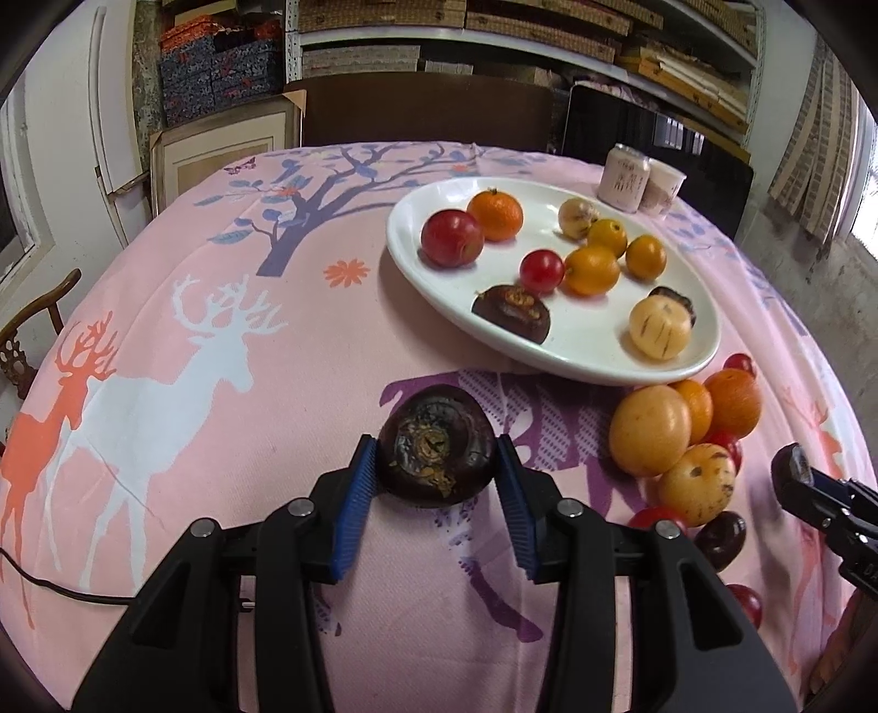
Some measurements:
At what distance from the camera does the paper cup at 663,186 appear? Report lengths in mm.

354

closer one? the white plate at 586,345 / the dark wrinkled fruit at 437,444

dark wrinkled fruit

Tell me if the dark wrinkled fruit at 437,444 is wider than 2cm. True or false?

True.

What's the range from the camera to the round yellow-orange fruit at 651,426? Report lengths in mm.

122

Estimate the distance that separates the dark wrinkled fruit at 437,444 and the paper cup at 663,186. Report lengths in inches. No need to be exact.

20

